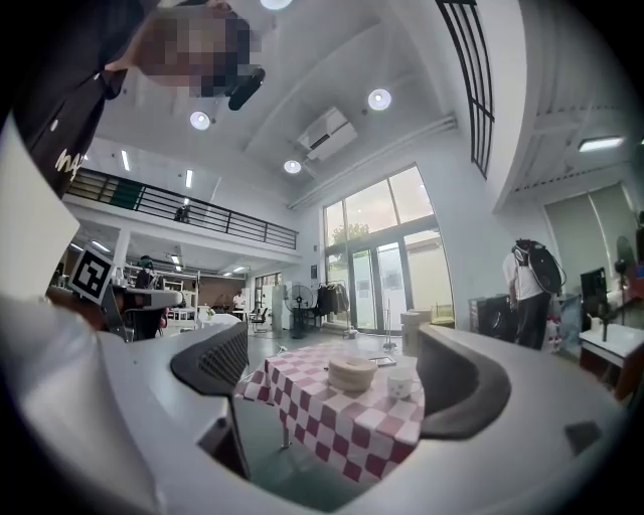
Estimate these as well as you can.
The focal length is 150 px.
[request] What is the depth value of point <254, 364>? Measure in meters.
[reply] 2.03
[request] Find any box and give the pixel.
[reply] <353, 372>
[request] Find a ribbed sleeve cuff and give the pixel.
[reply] No ribbed sleeve cuff visible
